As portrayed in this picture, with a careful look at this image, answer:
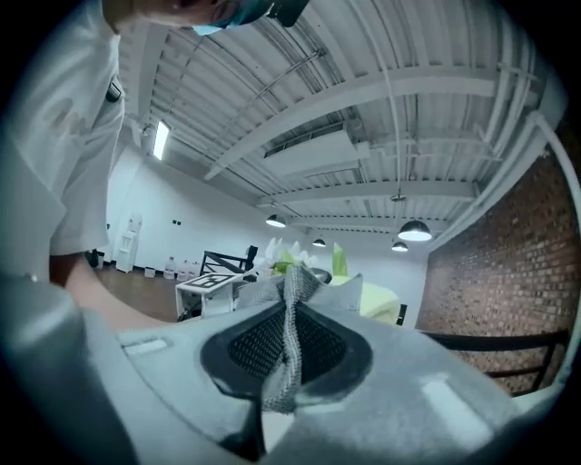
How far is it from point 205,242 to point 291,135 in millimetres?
3323

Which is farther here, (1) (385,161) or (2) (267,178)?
(2) (267,178)

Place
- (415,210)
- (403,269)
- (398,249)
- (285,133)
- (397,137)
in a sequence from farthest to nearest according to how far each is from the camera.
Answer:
(403,269) > (398,249) > (415,210) > (285,133) > (397,137)

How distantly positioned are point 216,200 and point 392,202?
462.2 cm

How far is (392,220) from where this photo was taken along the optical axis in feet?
11.916

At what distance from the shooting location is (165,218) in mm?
2610

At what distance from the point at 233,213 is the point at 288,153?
2786 mm

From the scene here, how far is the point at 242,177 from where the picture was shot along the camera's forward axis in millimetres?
3410

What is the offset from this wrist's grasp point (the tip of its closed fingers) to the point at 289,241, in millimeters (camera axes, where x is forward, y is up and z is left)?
(5636, -263, 129)

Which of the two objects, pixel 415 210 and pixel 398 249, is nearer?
pixel 415 210

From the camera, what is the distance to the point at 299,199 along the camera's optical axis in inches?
134.38

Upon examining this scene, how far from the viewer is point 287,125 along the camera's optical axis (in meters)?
1.378

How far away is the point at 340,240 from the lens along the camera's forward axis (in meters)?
5.841

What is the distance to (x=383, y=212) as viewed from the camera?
3.468 meters

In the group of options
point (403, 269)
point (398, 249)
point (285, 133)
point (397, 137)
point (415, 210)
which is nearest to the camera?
point (397, 137)

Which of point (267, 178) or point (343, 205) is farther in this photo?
point (343, 205)

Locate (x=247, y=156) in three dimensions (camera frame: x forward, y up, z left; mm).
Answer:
(2524, 1577, 921)

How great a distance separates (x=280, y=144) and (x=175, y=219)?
301.0 centimetres

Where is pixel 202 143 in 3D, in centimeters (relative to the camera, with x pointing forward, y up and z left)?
(222.6, 184.0, 183.3)

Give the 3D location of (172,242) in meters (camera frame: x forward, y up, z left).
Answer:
(2.765, -0.230, 2.952)

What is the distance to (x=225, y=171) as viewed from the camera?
3.179 meters

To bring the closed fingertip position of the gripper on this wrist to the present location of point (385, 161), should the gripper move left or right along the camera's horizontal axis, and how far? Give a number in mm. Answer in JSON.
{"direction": "right", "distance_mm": 1492}

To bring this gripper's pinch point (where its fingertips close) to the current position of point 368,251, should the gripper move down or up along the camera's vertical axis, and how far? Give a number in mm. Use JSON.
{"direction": "down", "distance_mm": 654}

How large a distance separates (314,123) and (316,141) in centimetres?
34.5

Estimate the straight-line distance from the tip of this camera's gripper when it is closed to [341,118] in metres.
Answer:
2.036

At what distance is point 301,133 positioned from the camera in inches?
69.17

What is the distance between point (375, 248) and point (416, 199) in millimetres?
2962
